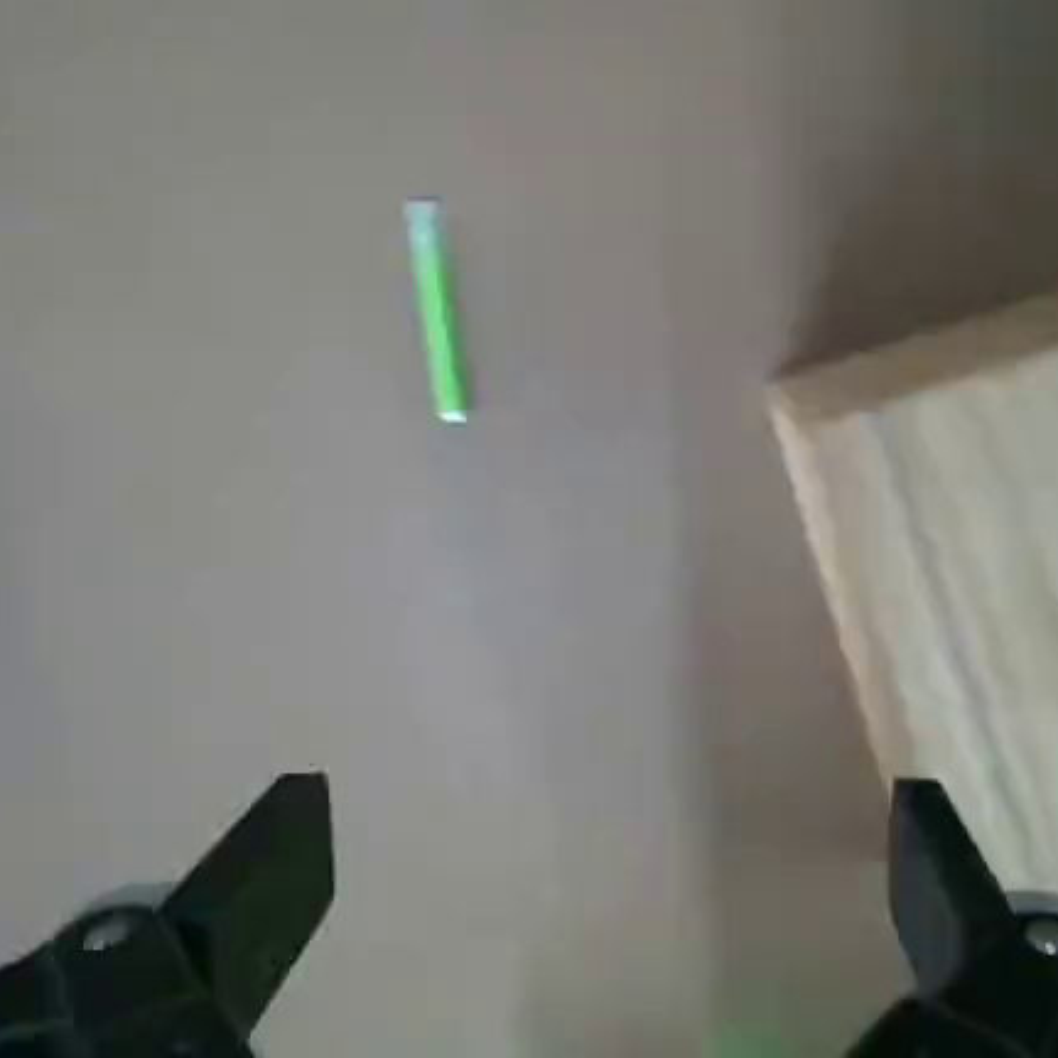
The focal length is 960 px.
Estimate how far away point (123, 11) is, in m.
0.550
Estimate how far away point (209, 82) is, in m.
0.556
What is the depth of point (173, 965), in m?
0.092
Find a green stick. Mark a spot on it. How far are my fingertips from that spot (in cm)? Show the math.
Where the fingertips would meet: at (616, 791), depth ≈ 15.6 cm
Green stick: at (425, 217), depth ≈ 57.0 cm
Forward = object depth − fingertip depth = 57.0 − 15.6 = 41.4 cm
Right of the fingertips ≈ -13.6 cm
Down from the fingertips ≈ -21.0 cm
Total distance = √(forward² + right² + down²) = √(41.4² + (-13.6)² + (-21.0)²) = 48.4 cm
